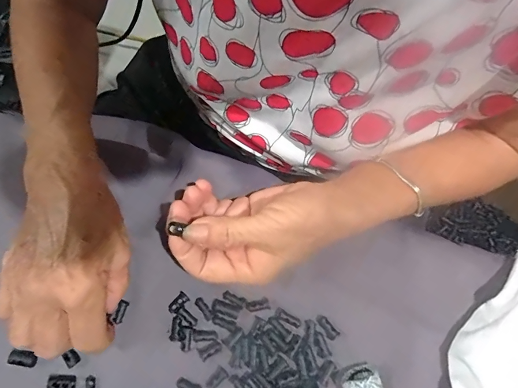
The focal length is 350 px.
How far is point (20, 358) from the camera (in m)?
0.252
